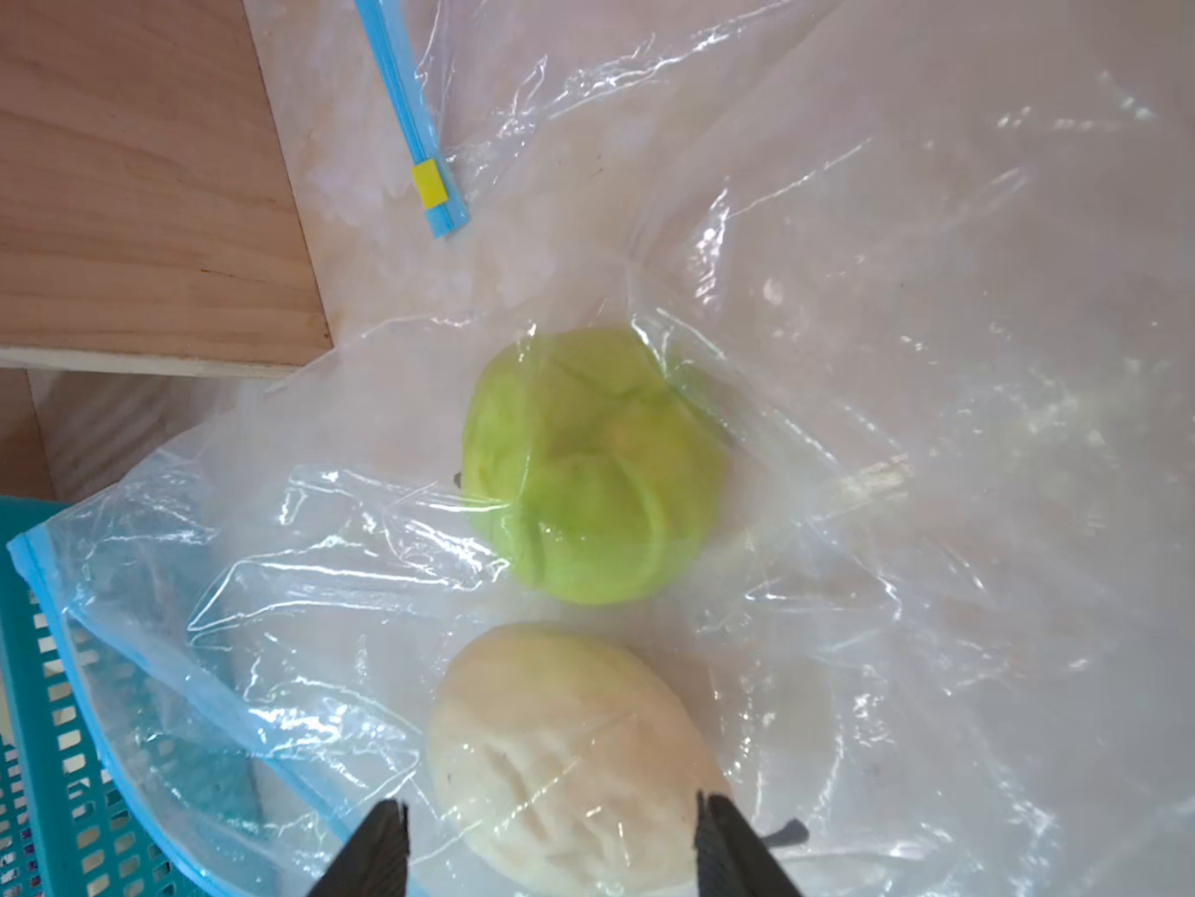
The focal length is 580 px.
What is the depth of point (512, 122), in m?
0.203
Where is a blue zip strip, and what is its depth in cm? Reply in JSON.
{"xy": [398, 70], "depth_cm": 20.1}
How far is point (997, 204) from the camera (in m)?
0.134
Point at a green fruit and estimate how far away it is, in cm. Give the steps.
Location: (595, 460)
Opposite edges: (496, 357), (674, 578)
Span in the image = sqrt((674 - 496)**2 + (578 - 357)**2) = 284 px
Actual span ~ 6.6 cm
Distance = focal length * actual span / span in the image = 580 * 6.6 / 284 = 13.5 cm
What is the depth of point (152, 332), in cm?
20.8
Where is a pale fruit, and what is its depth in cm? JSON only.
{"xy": [571, 763], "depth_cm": 14.4}
